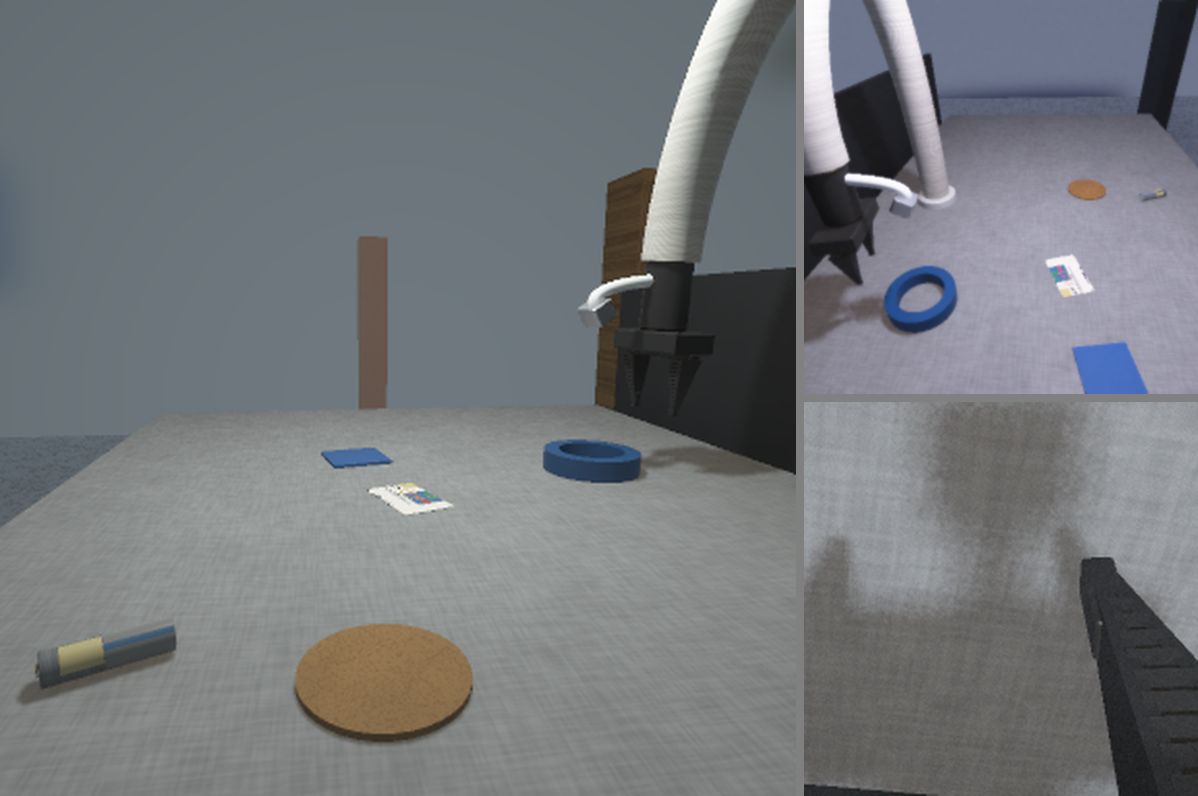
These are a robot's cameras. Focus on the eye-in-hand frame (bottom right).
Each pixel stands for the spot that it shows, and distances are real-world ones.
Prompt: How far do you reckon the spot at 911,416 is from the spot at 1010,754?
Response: 13.9 centimetres.

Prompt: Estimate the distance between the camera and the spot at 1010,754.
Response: 26.8 centimetres.

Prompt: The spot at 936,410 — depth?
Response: 18.1 centimetres.

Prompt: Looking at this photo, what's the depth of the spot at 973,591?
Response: 22.0 centimetres.

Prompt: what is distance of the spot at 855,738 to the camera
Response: 25.8 centimetres.

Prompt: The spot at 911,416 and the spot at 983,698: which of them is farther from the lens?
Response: The spot at 983,698.

